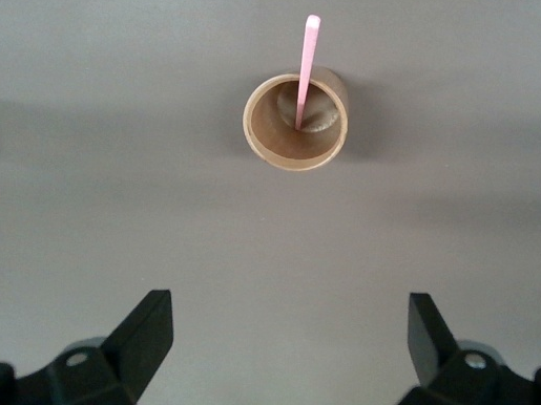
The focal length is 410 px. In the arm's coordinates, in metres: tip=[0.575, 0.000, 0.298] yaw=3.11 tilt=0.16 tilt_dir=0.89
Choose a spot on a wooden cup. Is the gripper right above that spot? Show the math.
Wooden cup: at (289, 148)
Where the gripper would land: (333, 144)
Error right in the picture ~ -0.037 m
Error up in the picture ~ 0.014 m
Picture right, in the arm's axes = (cos(yaw), sin(yaw)) = (cos(3.11), sin(3.11)) = (-1.000, 0.032)
Picture up, in the arm's axes = (-sin(yaw), cos(yaw)) = (-0.032, -1.000)
Move = error right * picture right + error up * picture up = -0.037 * (-1.000, 0.032) + 0.014 * (-0.032, -1.000) = (0.037, -0.015) m
Goal = tip + move = (0.575, 0.000) + (0.037, -0.015) = (0.612, -0.015) m
Length of the move = sqrt(0.037**2 + (-0.015)**2) = 0.040 m
Lined up (within 0.02 m)? 0.040 >= 0.02, so no
